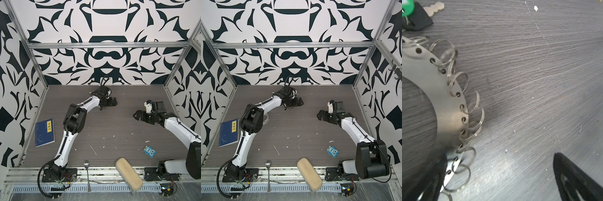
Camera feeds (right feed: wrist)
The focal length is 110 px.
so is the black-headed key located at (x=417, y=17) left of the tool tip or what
Yes.
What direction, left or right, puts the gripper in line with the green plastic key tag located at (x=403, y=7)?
Going by the photo, left.
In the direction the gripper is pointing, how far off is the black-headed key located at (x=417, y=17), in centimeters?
4.9 centimeters.
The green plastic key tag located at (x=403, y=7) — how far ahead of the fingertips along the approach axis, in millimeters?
Estimated 44 millimeters.
